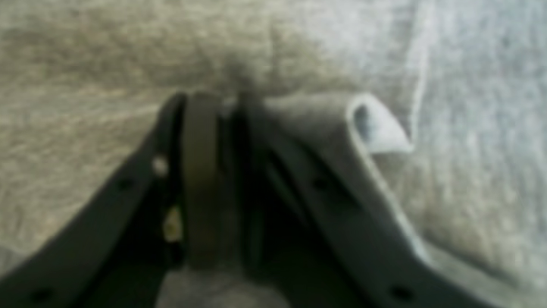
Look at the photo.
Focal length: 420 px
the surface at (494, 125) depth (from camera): 11.7 cm
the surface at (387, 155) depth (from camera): 11.9 cm
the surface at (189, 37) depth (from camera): 13.0 cm
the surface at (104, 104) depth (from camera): 13.3 cm
